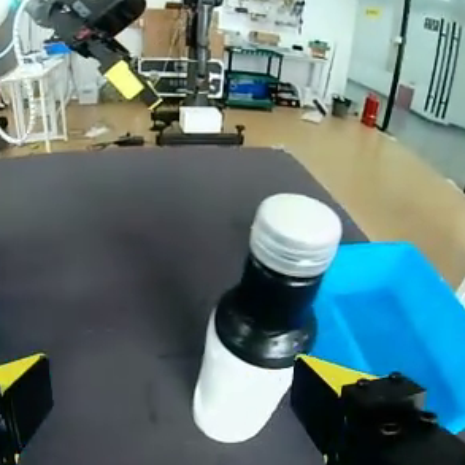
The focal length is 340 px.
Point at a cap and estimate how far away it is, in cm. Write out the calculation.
Position in the image: (294, 230)
Edges: (254, 223), (337, 248)
Size in the image = √((337 − 254)² + (248 − 223)²) = 87 px
Real size ≈ 3.7 cm
Depth = focal length × real size / size in the image = 340 × 3.7 / 87 = 14.5 cm
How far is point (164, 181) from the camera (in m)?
0.569
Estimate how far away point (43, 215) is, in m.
0.474
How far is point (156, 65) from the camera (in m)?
3.203
